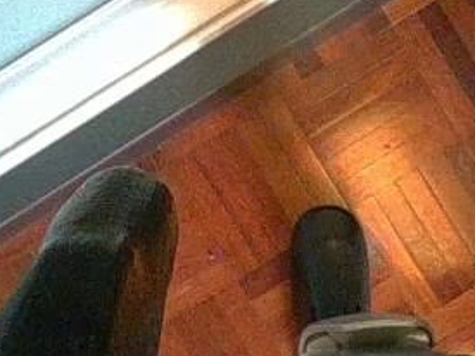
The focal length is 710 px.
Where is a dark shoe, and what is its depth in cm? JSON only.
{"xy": [327, 242], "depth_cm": 63.2}
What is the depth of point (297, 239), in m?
0.65
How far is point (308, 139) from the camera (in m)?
0.66
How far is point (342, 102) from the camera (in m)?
0.66
